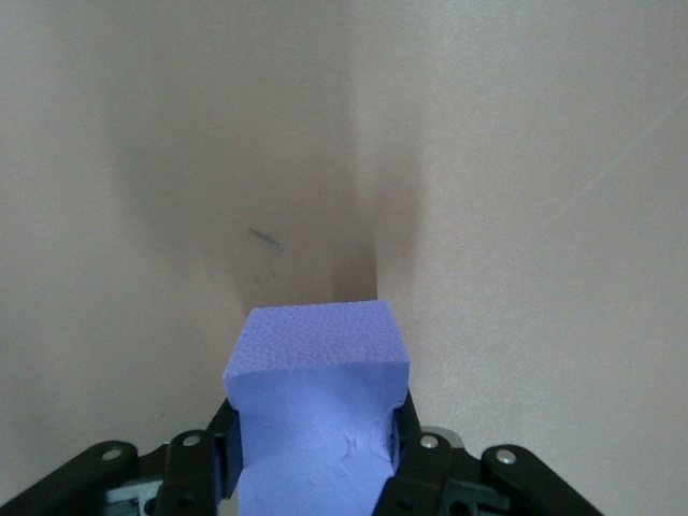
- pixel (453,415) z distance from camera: 21.9 centimetres
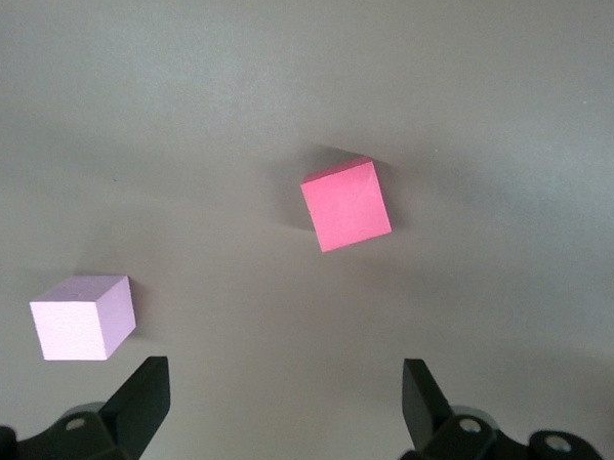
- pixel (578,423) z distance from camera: 42.6 centimetres
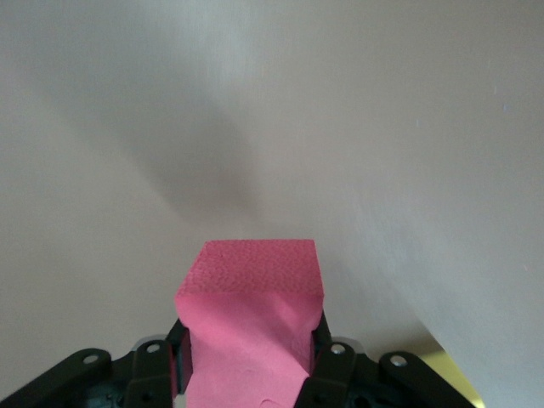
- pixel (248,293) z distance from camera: 13.2 centimetres
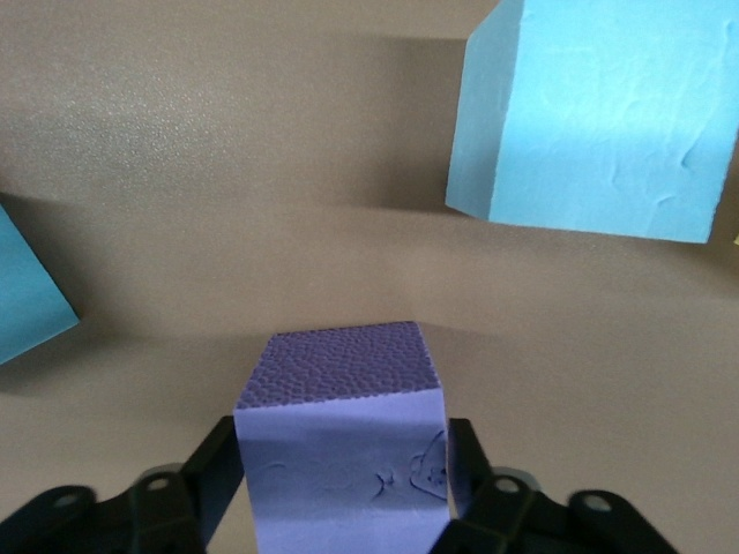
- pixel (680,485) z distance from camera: 20.9 centimetres
